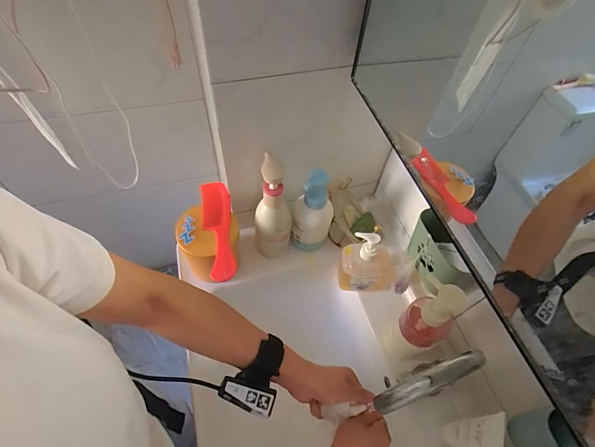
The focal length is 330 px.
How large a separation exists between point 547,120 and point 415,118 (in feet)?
3.145

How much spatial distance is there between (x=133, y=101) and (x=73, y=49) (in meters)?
0.191

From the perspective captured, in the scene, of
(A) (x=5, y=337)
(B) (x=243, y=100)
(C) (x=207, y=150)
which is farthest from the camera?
(C) (x=207, y=150)

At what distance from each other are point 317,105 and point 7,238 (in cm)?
43.9

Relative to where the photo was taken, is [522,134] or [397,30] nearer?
[397,30]

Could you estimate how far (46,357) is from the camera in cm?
22.3

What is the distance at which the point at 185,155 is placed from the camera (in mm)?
1063

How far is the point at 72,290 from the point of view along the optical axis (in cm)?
26.9

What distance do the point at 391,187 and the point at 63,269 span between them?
621 millimetres

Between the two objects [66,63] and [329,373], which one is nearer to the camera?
[329,373]

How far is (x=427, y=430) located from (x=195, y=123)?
922 millimetres

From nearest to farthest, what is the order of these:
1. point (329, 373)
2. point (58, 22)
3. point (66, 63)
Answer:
point (329, 373) → point (58, 22) → point (66, 63)

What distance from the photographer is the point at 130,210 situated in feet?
3.766

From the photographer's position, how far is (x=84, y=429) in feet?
0.771

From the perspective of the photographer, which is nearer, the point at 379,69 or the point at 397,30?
the point at 397,30

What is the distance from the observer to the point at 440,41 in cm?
49.7

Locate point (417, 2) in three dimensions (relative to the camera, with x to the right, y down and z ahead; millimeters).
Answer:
(158, -293, 435)

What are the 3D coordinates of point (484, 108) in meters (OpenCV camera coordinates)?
(0.691, -0.424, 1.216)

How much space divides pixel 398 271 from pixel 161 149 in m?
0.816

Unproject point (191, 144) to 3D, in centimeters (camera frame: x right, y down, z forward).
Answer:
(-33.4, -24.8, 103.2)

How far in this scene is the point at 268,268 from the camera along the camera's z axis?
0.709 metres

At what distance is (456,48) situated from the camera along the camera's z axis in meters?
0.509

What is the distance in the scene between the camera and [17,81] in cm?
62.3
